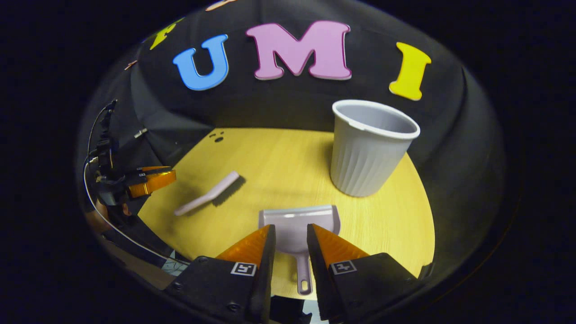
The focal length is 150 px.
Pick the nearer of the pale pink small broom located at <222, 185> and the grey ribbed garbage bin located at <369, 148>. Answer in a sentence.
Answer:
The grey ribbed garbage bin is closest.
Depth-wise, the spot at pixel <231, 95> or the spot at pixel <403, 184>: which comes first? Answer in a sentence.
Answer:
Pretty sure it's the spot at pixel <403, 184>.
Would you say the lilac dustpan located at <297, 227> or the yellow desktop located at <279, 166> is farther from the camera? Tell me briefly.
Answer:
Looks like the yellow desktop.
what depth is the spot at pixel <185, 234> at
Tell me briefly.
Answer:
0.329 m from the camera.
